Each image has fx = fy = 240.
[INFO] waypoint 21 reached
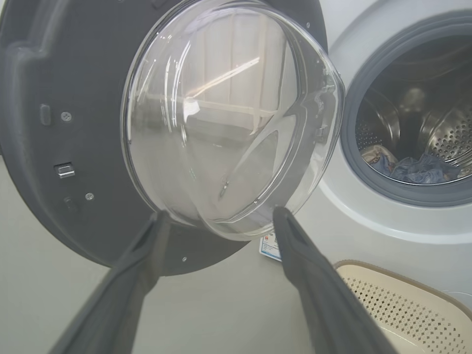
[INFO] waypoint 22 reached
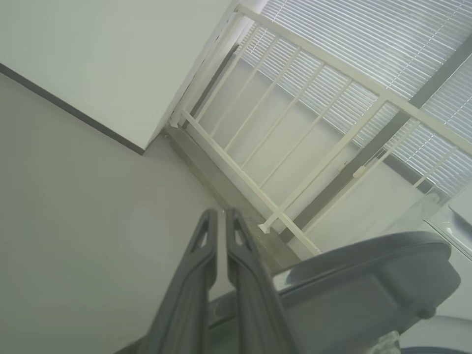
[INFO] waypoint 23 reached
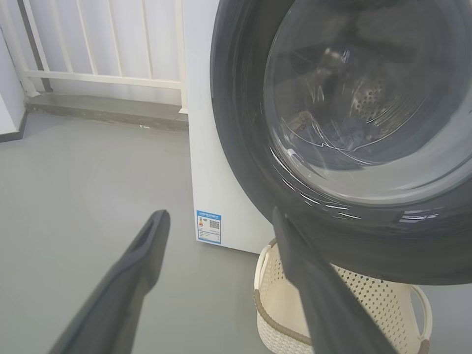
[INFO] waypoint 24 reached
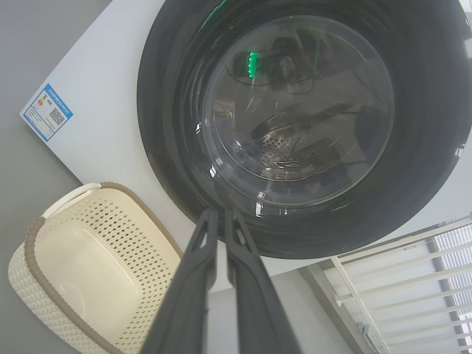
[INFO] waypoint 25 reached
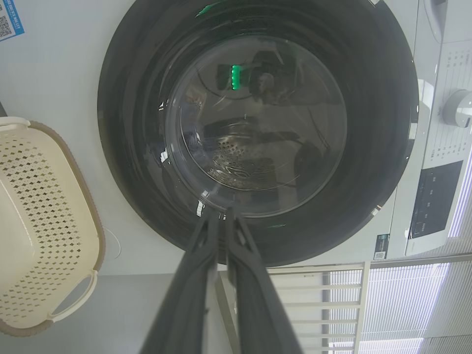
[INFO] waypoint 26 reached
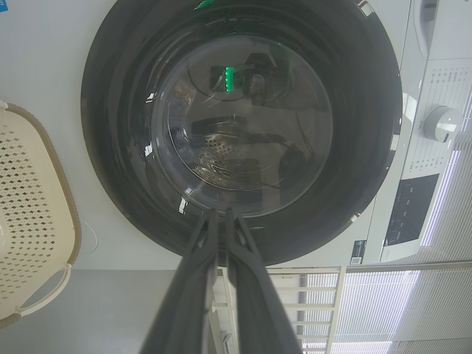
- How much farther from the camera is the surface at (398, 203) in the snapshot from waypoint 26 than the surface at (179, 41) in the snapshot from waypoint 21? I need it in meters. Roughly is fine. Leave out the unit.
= 0.26
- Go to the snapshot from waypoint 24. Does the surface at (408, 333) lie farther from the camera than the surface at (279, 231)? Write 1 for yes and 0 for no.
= 1
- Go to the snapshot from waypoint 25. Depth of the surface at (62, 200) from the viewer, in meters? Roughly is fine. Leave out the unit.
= 0.44
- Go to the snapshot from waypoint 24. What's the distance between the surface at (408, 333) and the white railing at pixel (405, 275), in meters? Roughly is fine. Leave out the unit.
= 0.42
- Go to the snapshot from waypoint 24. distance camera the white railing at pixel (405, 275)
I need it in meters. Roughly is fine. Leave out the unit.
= 1.28
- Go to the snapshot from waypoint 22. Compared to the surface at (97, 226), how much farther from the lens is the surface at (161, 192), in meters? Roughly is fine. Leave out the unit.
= 0.48
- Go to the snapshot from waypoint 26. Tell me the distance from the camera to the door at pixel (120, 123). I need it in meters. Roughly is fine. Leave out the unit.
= 0.37
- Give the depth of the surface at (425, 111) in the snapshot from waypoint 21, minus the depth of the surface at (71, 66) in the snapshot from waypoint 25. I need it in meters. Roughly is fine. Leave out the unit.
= 0.34
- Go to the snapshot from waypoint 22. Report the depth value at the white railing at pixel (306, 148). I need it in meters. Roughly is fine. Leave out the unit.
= 1.40
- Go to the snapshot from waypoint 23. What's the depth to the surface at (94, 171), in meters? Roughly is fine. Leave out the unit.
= 1.01
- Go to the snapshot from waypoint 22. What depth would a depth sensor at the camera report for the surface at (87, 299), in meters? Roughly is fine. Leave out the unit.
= 0.65
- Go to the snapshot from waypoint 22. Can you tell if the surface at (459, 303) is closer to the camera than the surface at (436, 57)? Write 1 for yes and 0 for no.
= 1
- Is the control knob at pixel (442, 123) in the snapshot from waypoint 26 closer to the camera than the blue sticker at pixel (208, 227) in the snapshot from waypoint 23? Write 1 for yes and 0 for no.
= 1
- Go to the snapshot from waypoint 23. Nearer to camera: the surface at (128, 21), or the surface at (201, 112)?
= surface at (201, 112)
